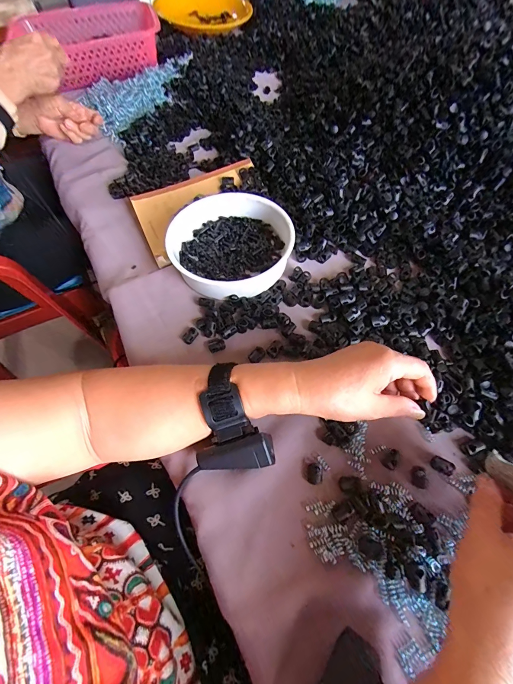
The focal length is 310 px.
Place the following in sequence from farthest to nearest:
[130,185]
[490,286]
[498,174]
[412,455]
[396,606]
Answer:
[130,185] → [498,174] → [490,286] → [412,455] → [396,606]

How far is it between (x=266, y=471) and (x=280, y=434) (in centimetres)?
3.9

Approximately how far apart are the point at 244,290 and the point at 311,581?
0.30m

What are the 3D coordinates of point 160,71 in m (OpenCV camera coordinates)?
(-0.185, -0.520, 0.595)

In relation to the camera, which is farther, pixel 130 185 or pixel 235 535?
pixel 130 185

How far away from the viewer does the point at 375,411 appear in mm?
269

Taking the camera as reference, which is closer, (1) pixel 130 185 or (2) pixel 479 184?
(2) pixel 479 184

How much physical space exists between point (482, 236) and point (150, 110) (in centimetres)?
61.5

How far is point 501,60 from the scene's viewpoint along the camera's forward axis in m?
0.42

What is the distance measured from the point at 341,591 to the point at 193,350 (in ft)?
0.91

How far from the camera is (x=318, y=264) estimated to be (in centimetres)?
43.0

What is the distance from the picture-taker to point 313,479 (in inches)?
12.11

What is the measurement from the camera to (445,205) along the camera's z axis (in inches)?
17.67

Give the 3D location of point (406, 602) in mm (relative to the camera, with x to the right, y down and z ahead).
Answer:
(128, 224, 265)

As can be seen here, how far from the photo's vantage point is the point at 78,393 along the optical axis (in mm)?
281

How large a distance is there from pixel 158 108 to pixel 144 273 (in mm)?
369

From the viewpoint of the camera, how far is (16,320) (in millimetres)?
660

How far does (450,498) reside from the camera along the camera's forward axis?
0.988ft

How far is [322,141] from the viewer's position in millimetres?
508

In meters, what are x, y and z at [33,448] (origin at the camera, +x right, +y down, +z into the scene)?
(-0.173, 0.083, 0.241)

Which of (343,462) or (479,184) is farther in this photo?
(479,184)

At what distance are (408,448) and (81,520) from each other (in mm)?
349

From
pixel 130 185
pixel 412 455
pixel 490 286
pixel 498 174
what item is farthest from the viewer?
pixel 130 185
